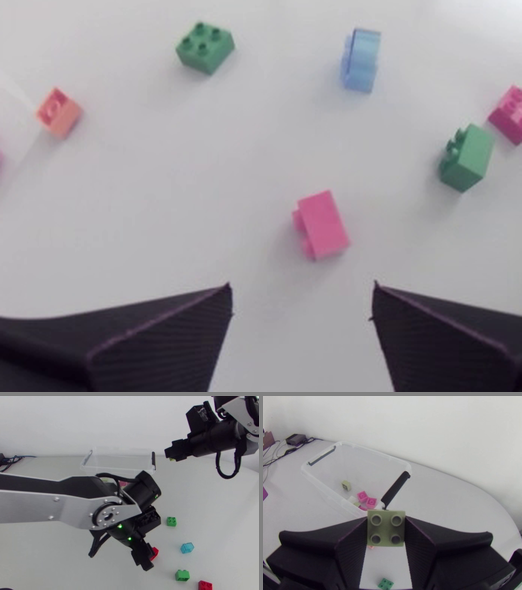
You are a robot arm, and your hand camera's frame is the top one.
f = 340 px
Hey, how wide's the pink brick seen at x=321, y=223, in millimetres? Approx. 23 millimetres.
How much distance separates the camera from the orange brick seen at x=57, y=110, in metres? Approx. 0.21 metres.
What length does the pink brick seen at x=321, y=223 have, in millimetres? Approx. 34 millimetres.
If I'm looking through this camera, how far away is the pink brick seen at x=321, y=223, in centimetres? Approx. 18 centimetres.
